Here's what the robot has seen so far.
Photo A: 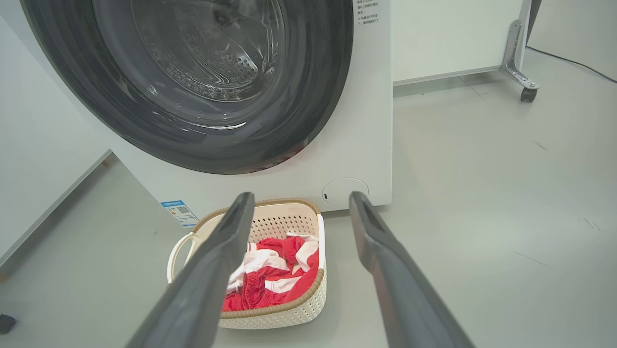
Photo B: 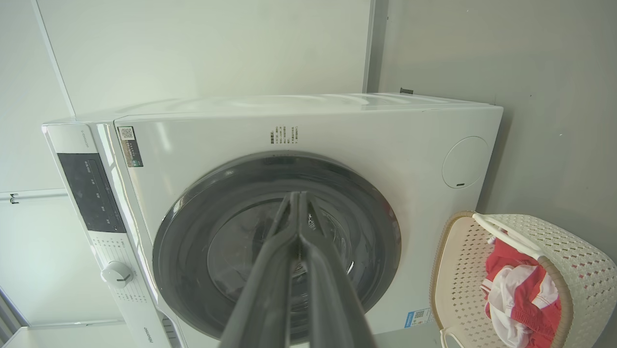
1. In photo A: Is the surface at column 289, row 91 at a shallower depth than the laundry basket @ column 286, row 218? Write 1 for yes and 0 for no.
1
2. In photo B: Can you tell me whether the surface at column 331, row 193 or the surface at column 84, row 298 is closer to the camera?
The nearer one is the surface at column 331, row 193.
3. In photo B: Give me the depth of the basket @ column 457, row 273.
0.498 m or so.
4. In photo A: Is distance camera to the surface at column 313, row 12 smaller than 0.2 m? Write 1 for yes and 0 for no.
0
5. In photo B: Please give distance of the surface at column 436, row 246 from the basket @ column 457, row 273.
Close to 0.073 m.
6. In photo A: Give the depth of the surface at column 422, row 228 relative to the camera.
Roughly 0.554 m.
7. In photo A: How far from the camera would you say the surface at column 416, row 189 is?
I'd estimate 0.652 m.
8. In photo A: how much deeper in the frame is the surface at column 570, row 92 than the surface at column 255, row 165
Close to 0.345 m.
